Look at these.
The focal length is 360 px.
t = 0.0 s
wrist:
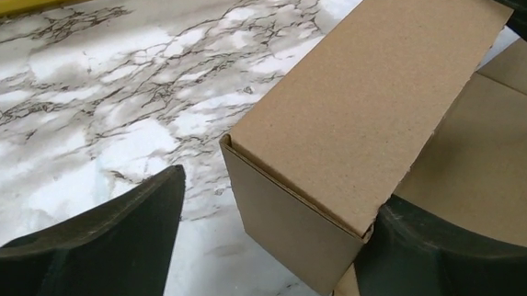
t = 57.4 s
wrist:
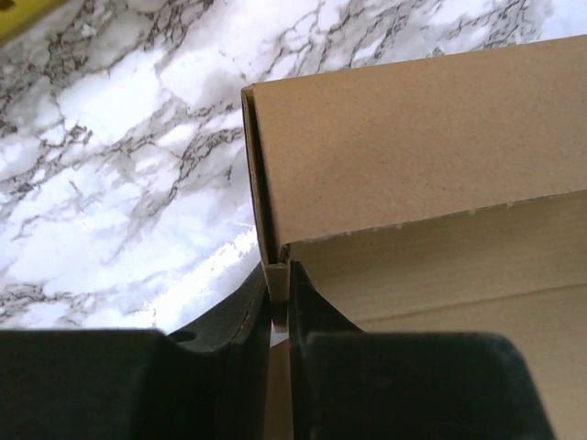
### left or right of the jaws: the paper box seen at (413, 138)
right

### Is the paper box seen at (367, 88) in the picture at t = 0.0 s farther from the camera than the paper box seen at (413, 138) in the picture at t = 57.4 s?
yes

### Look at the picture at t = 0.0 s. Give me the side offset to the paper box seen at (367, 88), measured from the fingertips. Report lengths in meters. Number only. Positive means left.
-0.035

